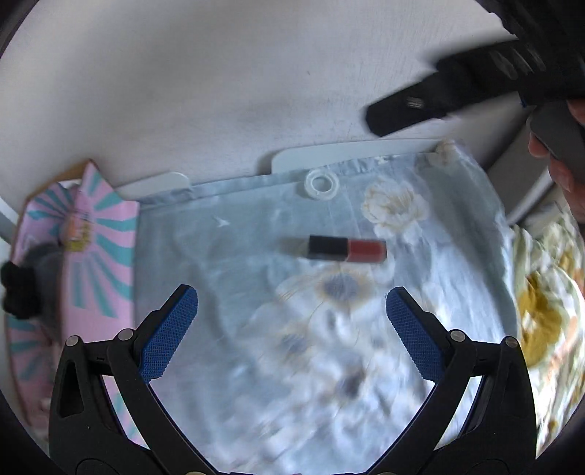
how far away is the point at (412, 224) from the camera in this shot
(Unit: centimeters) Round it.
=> 27 centimeters
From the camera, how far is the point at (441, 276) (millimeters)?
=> 235 millimeters
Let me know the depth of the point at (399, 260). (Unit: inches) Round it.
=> 10 inches
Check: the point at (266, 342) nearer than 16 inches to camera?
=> yes
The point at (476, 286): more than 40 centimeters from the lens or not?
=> no
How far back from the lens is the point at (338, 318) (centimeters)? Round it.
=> 21 centimeters
